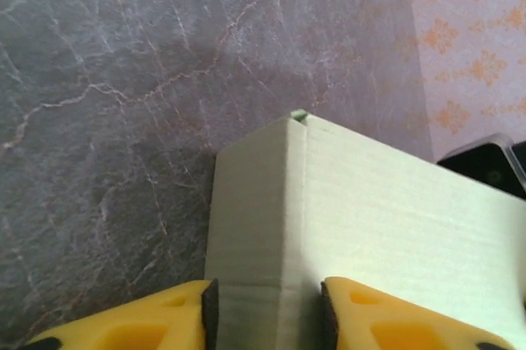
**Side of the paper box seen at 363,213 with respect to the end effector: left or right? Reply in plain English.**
In this image, the paper box seen at 363,213 sits on the gripper's right.

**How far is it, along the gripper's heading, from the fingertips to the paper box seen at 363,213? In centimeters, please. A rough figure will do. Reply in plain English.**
The gripper's remaining advance to be level with the paper box seen at 363,213 is 2 cm.

